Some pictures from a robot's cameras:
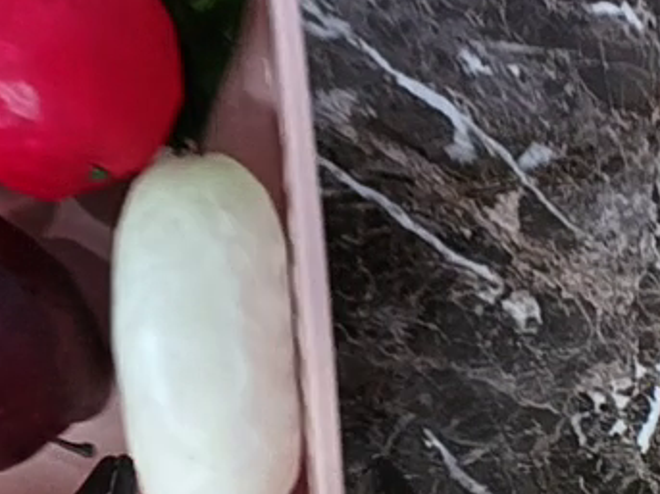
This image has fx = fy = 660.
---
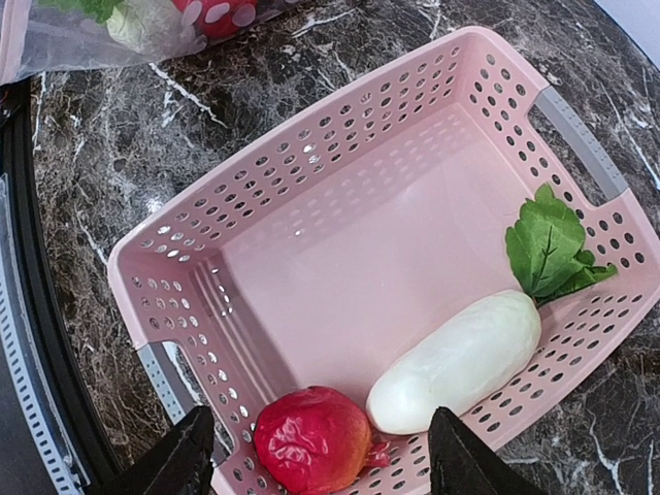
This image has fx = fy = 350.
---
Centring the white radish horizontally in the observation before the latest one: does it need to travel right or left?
right
